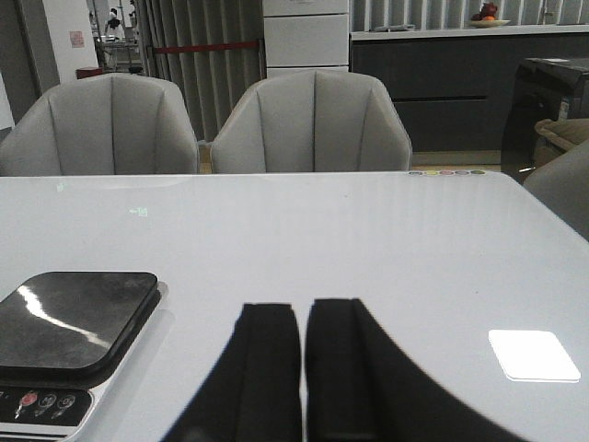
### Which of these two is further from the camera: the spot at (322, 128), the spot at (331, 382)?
The spot at (322, 128)

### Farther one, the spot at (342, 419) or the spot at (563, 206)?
The spot at (563, 206)

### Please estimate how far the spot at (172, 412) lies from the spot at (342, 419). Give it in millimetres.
About 307 millimetres

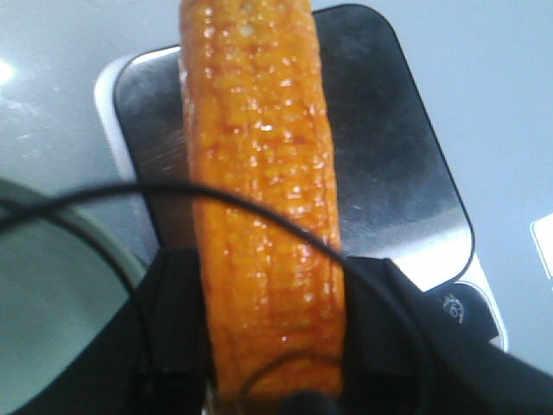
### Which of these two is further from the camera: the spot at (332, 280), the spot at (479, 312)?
The spot at (479, 312)

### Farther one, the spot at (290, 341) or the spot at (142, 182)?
The spot at (142, 182)

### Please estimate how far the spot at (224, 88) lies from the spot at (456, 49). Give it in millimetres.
About 220 millimetres

